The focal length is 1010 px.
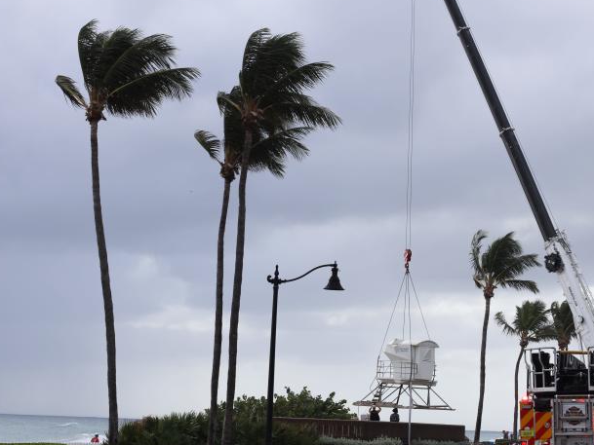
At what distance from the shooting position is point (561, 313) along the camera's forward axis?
7941 centimetres

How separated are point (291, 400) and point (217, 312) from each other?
14.2 metres

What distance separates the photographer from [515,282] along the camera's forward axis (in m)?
62.0

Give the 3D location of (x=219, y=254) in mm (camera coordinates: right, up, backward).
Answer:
(-2423, -1011, -31615)

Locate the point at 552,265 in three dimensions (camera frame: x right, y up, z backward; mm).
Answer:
(8253, -1385, -32403)

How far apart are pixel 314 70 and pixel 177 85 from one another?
4.20 meters

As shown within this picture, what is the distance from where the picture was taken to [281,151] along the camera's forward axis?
1301 inches

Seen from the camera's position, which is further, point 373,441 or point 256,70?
point 373,441

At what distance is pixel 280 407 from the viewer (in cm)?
4319

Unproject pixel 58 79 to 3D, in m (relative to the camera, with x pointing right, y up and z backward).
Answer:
(-6.71, 4.02, -28.31)

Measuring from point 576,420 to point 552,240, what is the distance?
29.2 feet

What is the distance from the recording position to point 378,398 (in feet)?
157

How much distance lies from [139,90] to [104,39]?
5.55ft

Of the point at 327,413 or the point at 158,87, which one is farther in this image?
the point at 327,413

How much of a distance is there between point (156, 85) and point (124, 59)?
1259mm

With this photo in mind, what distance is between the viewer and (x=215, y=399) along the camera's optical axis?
102ft

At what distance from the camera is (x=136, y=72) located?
28.3 meters

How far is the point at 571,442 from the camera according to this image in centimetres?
2550

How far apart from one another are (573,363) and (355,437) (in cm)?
1315

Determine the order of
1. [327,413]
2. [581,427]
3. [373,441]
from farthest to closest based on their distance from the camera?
[327,413], [373,441], [581,427]

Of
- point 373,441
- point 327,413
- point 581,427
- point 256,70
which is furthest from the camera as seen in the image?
point 327,413

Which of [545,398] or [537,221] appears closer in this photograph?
[545,398]

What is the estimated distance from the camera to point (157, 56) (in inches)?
1117
